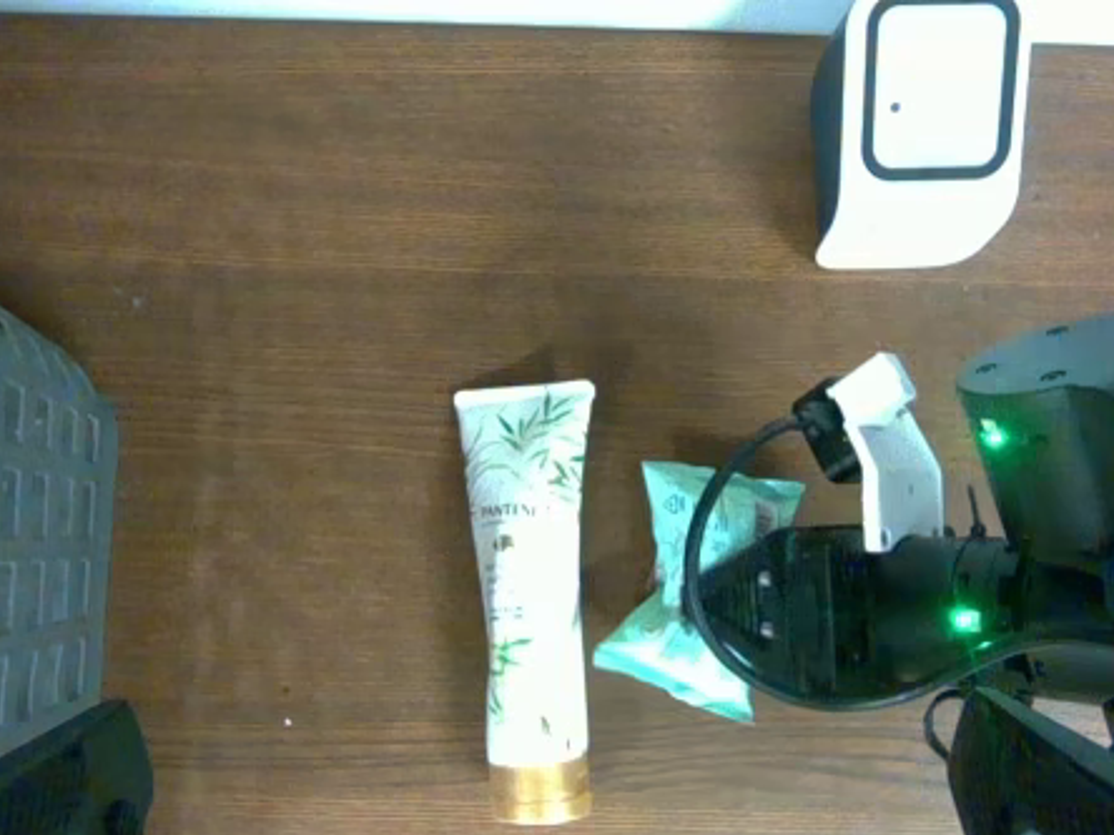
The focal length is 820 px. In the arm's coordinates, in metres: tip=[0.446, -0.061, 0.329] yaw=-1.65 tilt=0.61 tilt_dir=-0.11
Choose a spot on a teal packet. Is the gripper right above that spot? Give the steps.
Teal packet: at (658, 650)
Spot straight below the gripper: (540, 616)
Offset right in the image ≈ 0.055 m
Offset up in the image ≈ -0.016 m
Image right, in the arm's axes = (cos(yaw), sin(yaw)) = (cos(-1.65), sin(-1.65)) = (-0.079, -0.997)
Image up, in the arm's axes = (-sin(yaw), cos(yaw)) = (0.997, -0.079)
Move = offset right × image right + offset up × image up = 0.055 × (-0.079, -0.997) + (-0.016) × (0.997, -0.079) = (-0.020, -0.054) m
Target = tip + move = (0.446, -0.061) + (-0.020, -0.054) = (0.426, -0.115) m
Distance to move = √((-0.020)² + (-0.054)²) = 0.058 m
Lined up (within 0.02 m)? 0.058 ≥ 0.02, so no
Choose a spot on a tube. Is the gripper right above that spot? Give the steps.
Tube: at (523, 425)
Spot straight below the gripper: (540, 616)
Offset right in the image ≈ -0.011 m
Offset up in the image ≈ 0.094 m
Image right, in the arm's axes = (cos(yaw), sin(yaw)) = (cos(-1.65), sin(-1.65)) = (-0.079, -0.997)
Image up, in the arm's axes = (-sin(yaw), cos(yaw)) = (0.997, -0.079)
Move = offset right × image right + offset up × image up = -0.011 × (-0.079, -0.997) + 0.094 × (0.997, -0.079) = (0.095, 0.004) m
Target = tip + move = (0.446, -0.061) + (0.095, 0.004) = (0.541, -0.057) m
Distance to move = √(0.095² + 0.004²) = 0.095 m
Lined up (within 0.02 m)? 0.095 ≥ 0.02, so no
